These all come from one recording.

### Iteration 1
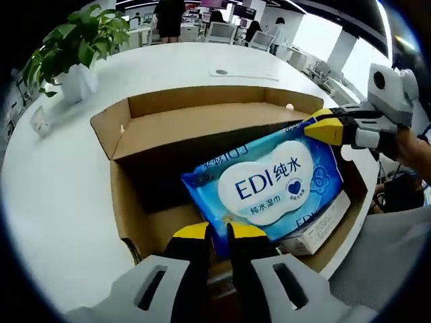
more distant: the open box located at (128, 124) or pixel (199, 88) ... pixel (199, 88)

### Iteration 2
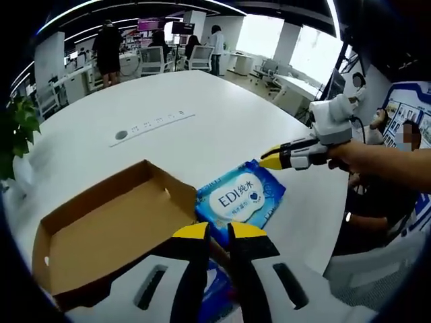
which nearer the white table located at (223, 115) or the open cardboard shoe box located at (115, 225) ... the open cardboard shoe box
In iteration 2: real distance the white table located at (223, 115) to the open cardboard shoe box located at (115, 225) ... 45.4 centimetres

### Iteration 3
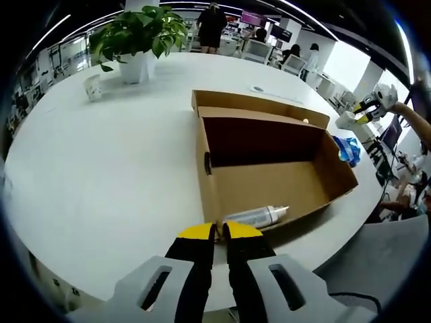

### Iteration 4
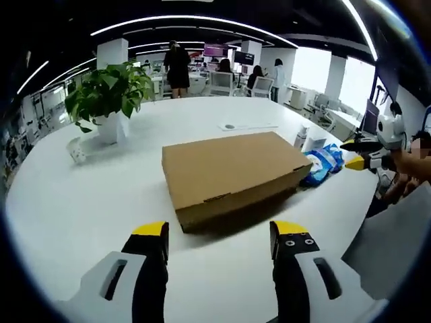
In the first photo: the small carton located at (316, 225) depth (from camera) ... 11.8 centimetres
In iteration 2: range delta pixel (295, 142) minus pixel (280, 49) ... -304.7 centimetres
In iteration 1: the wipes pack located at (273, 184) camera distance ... 13.3 centimetres
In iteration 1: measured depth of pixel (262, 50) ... 220.9 centimetres
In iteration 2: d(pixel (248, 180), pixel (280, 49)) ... 515.8 centimetres
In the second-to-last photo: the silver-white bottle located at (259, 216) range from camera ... 18.4 centimetres
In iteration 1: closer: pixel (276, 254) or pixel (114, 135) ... pixel (276, 254)
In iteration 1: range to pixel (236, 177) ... 13.5 centimetres
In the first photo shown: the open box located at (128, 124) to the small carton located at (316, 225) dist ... 27.8 centimetres
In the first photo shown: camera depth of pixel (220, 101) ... 26.8 centimetres
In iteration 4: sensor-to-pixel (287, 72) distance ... 468.5 centimetres
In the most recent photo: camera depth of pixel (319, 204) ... 29.3 centimetres
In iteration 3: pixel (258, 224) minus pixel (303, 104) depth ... -38.3 centimetres
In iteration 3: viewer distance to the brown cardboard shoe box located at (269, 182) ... 25.7 centimetres
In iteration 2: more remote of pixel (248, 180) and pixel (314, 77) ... pixel (314, 77)
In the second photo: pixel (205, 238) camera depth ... 8.4 centimetres
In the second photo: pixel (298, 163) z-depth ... 21.7 centimetres
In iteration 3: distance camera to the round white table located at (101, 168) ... 20.3 centimetres
